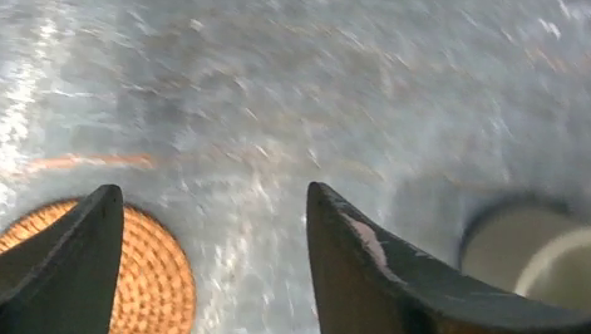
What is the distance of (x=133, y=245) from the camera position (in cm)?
24.0

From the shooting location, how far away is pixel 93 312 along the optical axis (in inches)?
4.35

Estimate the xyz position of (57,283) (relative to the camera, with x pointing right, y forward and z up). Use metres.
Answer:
(-0.039, 0.085, -0.019)

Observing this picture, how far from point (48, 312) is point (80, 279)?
0.062ft

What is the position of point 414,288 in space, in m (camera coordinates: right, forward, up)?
(0.017, 0.084, -0.018)

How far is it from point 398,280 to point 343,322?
26mm

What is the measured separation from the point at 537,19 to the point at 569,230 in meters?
0.101

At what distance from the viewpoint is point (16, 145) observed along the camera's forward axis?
21.9 centimetres

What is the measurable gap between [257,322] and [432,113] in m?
0.132

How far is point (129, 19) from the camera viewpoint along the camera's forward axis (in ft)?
0.720

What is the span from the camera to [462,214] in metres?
0.291

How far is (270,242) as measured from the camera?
265 mm

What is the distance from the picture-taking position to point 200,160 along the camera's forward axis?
244 millimetres

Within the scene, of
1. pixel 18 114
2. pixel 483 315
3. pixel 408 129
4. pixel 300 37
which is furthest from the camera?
pixel 408 129

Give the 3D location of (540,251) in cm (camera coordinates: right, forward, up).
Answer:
(10.1, 24.6, -3.5)

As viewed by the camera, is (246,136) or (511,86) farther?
(511,86)

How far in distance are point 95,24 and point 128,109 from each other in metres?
0.039

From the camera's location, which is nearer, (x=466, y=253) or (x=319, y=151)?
(x=319, y=151)

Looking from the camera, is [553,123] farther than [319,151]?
Yes

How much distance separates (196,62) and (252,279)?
0.354 feet

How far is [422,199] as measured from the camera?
0.282m

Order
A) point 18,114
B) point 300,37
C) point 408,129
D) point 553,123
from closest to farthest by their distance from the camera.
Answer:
point 18,114 < point 300,37 < point 408,129 < point 553,123

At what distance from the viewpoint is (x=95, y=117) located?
22.6cm
